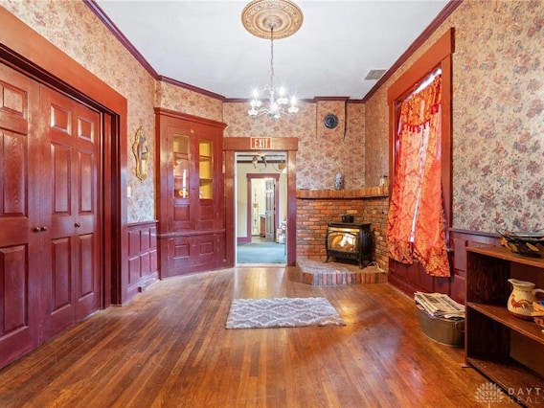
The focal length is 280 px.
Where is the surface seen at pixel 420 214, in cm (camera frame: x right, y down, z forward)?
(164, 11, 301)

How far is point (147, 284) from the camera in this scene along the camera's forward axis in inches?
149

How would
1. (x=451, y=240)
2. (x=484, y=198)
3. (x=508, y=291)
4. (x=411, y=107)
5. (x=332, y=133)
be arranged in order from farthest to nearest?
(x=332, y=133), (x=411, y=107), (x=451, y=240), (x=484, y=198), (x=508, y=291)

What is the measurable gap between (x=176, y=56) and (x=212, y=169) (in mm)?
1763

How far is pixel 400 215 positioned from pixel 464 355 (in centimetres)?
179

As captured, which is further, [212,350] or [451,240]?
[451,240]

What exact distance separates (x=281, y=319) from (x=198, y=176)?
2808mm

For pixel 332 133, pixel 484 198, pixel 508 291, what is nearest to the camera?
pixel 508 291

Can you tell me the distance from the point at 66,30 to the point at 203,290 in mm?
3016

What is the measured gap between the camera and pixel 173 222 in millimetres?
4314

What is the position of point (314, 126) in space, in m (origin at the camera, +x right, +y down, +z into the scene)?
(0.78, -1.40, 5.00)

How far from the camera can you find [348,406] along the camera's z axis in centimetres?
153

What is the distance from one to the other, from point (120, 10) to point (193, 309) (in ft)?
10.2

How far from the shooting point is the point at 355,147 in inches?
197

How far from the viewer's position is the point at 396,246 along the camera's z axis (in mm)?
3510

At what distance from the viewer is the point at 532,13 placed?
1817 mm

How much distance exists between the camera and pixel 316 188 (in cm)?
500

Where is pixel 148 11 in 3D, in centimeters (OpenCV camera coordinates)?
(-121, -190, 274)

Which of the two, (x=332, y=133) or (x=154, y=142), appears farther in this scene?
(x=332, y=133)

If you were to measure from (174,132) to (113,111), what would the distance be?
1322mm

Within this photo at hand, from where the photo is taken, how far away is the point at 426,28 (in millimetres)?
2949

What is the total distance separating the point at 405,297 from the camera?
3323mm
